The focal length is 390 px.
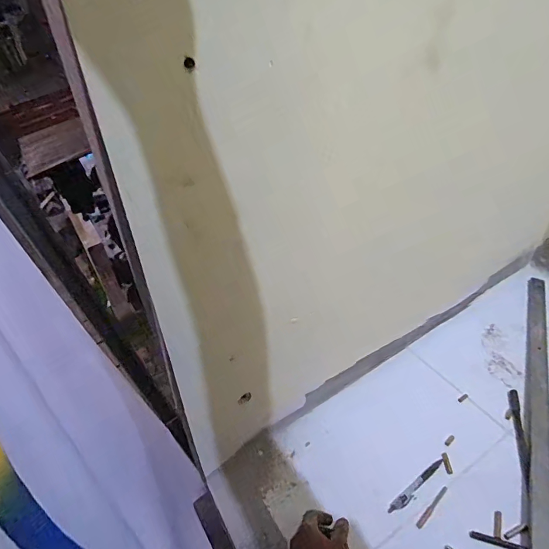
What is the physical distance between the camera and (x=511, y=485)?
0.69 metres

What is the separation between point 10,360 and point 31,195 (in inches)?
8.80

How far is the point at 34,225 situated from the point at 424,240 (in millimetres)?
800

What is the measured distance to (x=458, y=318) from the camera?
104.6cm

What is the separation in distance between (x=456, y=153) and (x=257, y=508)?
0.80 metres

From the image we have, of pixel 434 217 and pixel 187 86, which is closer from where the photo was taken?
pixel 187 86

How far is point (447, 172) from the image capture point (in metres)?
0.86

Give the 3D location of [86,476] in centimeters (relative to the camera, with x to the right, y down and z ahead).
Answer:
(-33.0, 35.4, 68.8)

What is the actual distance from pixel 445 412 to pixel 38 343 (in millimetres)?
767

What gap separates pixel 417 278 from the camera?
3.212ft

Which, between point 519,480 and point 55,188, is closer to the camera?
point 55,188

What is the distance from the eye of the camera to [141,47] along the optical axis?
32.1cm

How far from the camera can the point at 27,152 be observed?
19.00 inches

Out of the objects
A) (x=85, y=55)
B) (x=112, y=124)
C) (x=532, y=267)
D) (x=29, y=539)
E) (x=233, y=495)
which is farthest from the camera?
(x=532, y=267)

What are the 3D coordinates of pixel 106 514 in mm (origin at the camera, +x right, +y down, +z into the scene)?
(-324, 461, 755)

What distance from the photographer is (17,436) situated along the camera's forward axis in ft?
1.75

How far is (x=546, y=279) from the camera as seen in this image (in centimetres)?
112.6

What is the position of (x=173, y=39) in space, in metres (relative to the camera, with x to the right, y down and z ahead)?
(-0.085, -0.198, 0.330)

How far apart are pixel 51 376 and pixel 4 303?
0.14m

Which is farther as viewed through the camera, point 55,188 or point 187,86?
point 55,188

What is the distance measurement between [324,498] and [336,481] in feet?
0.12

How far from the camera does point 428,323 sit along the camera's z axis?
940 mm

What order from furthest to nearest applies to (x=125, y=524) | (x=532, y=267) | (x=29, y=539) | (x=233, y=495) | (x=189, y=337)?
(x=532, y=267)
(x=125, y=524)
(x=233, y=495)
(x=29, y=539)
(x=189, y=337)
